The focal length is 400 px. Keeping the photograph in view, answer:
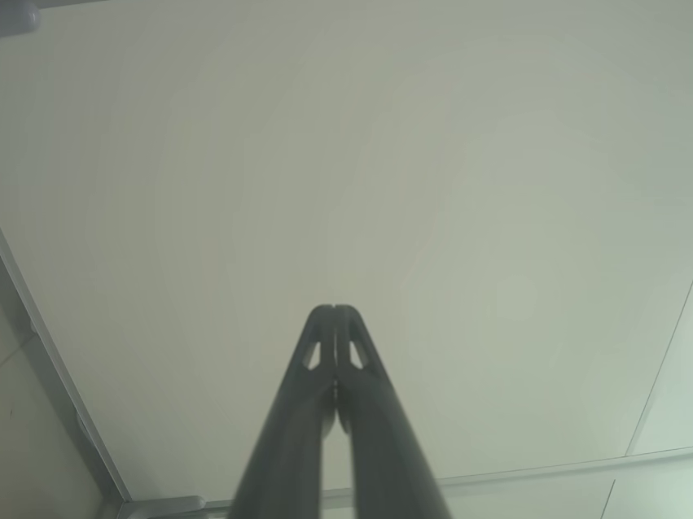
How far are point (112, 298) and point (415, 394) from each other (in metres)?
0.586

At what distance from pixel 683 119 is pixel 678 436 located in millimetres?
735

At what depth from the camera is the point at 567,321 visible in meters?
0.732

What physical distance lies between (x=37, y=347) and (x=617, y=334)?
112.6 cm

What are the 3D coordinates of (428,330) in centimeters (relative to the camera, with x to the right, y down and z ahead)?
(15.2, 13.2, 72.9)

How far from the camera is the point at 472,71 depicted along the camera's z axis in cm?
56.3

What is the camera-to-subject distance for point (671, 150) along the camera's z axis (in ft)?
2.015

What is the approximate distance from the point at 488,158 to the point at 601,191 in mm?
199

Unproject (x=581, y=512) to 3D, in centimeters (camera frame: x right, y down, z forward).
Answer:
(60.5, 65.0, 96.3)

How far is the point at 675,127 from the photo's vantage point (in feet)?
1.973

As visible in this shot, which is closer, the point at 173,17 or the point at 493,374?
the point at 173,17

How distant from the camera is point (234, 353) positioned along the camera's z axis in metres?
0.722

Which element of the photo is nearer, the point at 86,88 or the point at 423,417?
the point at 86,88

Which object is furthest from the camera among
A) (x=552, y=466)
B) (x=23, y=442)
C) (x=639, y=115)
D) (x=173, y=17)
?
(x=552, y=466)

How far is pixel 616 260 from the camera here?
68.5cm

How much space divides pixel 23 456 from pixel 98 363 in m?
0.214

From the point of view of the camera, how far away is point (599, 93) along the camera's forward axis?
1.907 ft

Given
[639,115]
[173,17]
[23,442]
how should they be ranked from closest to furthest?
[173,17] < [639,115] < [23,442]

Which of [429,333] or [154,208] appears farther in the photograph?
[429,333]

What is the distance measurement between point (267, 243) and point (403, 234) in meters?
0.219

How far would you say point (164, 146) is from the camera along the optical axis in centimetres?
57.1

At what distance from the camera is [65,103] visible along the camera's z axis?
539 millimetres

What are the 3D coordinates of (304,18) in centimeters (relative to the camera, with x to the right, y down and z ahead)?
(-5.4, -30.9, 52.5)
